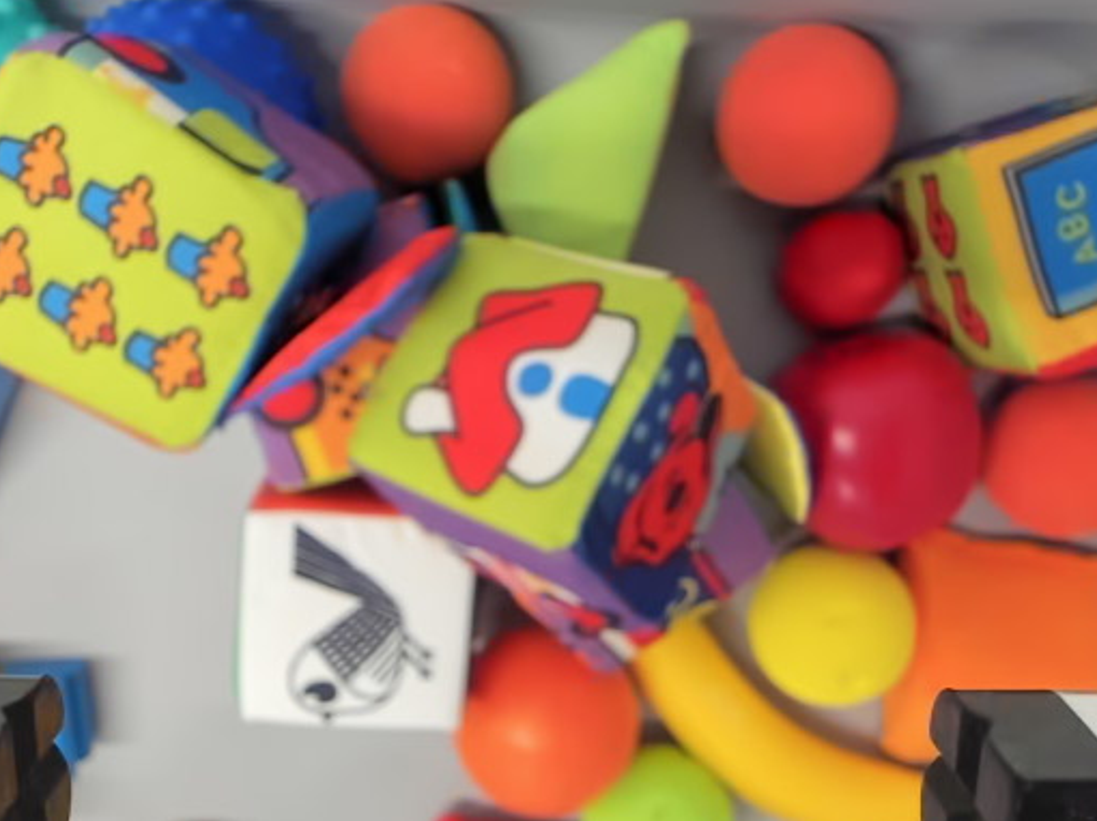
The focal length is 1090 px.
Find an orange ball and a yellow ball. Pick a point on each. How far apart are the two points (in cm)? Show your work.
Orange ball: at (549, 723), depth ≈ 38.8 cm
Yellow ball: at (833, 626), depth ≈ 39.5 cm
Gap in the image plane ≈ 10.8 cm
Depth gap = 39.5 - 38.8 = 0.7 cm
Straight-line distance = sqrt(gap in the image plane^2 + depth gap^2) = sqrt(10.8^2 + 0.7^2) = 10.8 cm
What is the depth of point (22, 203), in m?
0.261
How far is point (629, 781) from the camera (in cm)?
42.0
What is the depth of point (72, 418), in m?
0.432
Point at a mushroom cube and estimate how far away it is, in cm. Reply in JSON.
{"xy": [549, 433], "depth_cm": 26.8}
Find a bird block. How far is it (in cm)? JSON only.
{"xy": [355, 626], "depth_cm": 36.9}
